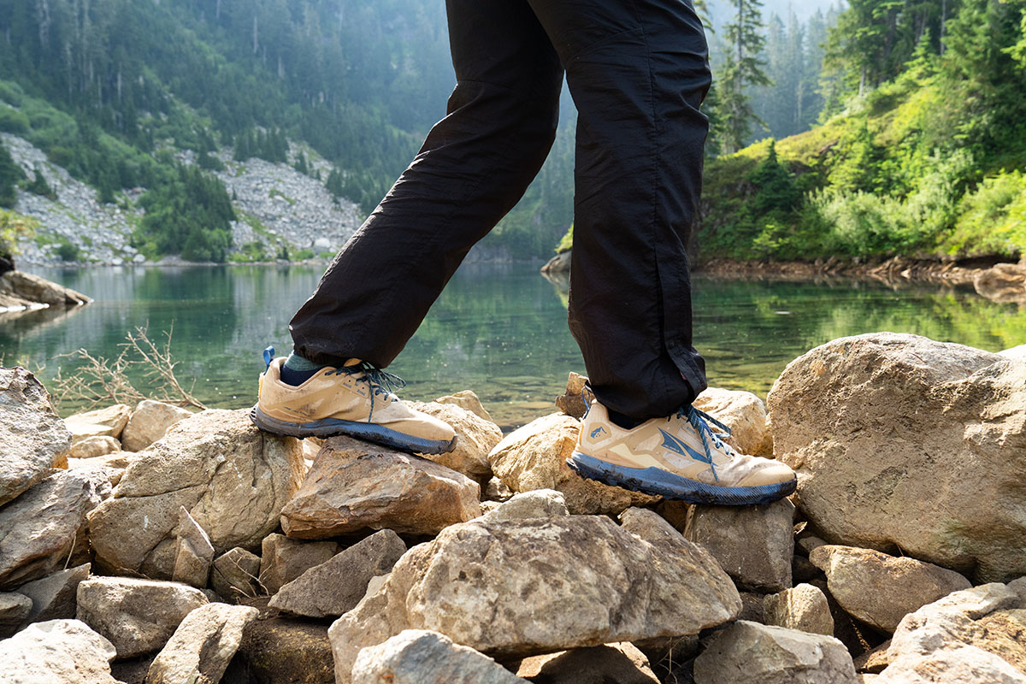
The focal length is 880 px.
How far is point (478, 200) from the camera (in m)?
1.226
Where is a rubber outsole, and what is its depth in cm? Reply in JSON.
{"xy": [675, 484], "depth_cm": 110.7}
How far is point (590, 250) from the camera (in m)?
1.095
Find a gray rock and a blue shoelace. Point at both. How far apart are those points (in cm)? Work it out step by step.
Gray rock: at (200, 484), depth ≈ 121.1 cm
Blue shoelace: at (373, 380), depth ≈ 124.6 cm
Offset across the image ≈ 27.2 cm
Depth offset = 124.6 − 121.1 = 3.5 cm
Straight-line distance = √(offset across the image² + depth offset²) = √(27.2² + 3.5²) = 27.4 cm
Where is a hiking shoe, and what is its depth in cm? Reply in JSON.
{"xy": [677, 461], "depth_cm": 110.4}
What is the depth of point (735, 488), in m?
1.105
